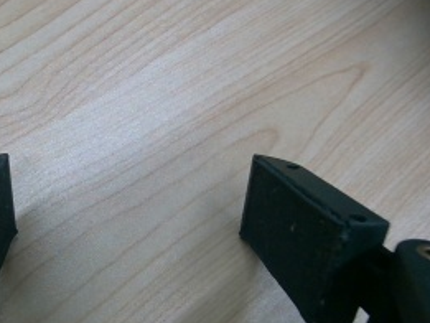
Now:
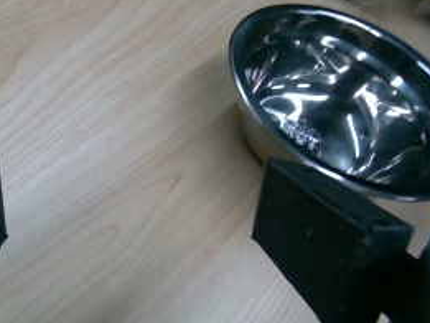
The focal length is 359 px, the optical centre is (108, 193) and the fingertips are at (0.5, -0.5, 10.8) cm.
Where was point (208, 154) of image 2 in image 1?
[406, 40]
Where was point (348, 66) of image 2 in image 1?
out of view
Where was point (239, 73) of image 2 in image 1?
out of view
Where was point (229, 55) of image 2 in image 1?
out of view
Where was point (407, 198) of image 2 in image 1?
out of view
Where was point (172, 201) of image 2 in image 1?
[356, 101]
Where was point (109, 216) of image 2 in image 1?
[263, 116]
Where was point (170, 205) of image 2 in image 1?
[354, 105]
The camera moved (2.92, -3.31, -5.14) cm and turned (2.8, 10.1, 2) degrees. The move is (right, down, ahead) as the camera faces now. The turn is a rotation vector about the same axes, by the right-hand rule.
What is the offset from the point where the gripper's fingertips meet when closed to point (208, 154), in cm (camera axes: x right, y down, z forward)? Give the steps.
Same point in image 1: (406, 40)
Lens distortion: small
Without the rotation = (406, 40) rotated by (-2.8, -10.1, -2) degrees = (304, 68)
Shift in x = 304 - 208 = 96 px
Pixels from centre = 304 - 108 = 196 px
Depth = (focal length * move right - pixels from centre * move ahead) / shift = (359 * 2.92 - 196 * (-5.14)) / 96 = (1048.28 - (-1007.44)) / 96 = 2055.72 / 96 = 21.4 cm
Right of the camera = (x - centre x) * depth / focal length = (208 - 108) * 21.4 / 359 = 6.0 cm
Down from the camera = (y - centre y) * depth / focal length = (154 - 193) * 21.4 / 359 = -2.3 cm
From the fingertips = (right, down, depth) - fingertips = (6.0, -2.3, 21.4) - (0.5, -0.5, 10.8) = (5.5, -1.8, 10.6) cm
Between the fingers? no
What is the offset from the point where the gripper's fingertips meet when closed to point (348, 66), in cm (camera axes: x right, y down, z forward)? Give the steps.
Same point in image 1: out of view, so can't triangulate
Estimated depth ~ 22.9 cm
Right of the camera ~ 15.5 cm
Down from the camera ~ -8.2 cm
From the fingertips = (right, down, depth) - fingertips = (15.5, -8.2, 22.9) - (0.5, -0.5, 10.8) = (15.0, -7.7, 12.1) cm
Between the fingers? no
